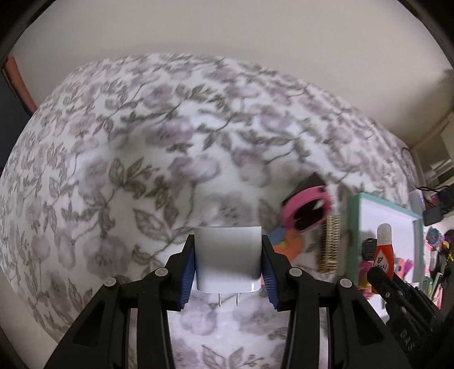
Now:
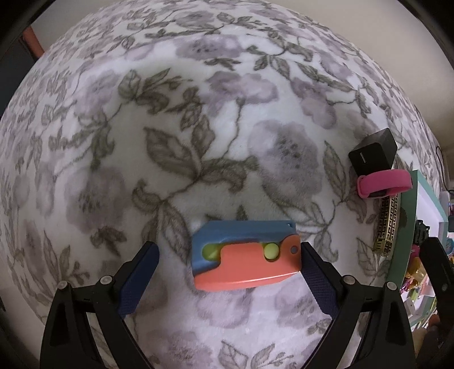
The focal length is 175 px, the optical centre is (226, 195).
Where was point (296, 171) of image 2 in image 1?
hidden
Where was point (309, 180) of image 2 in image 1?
hidden
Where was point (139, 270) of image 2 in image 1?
on the gripper
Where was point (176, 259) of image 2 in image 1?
hidden
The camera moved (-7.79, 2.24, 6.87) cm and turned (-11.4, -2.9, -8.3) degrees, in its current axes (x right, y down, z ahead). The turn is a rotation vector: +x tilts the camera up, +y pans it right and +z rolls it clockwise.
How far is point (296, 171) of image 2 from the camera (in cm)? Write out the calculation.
Same point in image 1: hidden, so can't triangulate
Depth ≈ 13.4 cm
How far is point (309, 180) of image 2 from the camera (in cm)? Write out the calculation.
Same point in image 1: hidden, so can't triangulate
Depth ≈ 13.4 cm
